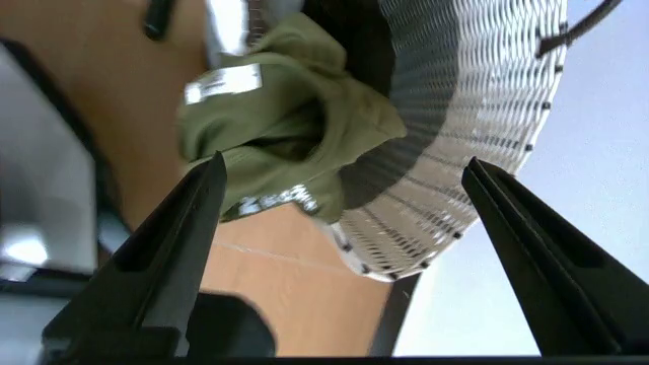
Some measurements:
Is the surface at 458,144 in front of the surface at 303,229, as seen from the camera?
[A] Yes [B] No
A
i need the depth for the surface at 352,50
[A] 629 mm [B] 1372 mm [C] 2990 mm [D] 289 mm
A
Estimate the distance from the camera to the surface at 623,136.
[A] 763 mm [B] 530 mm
B
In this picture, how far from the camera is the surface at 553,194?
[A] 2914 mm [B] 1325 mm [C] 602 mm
C
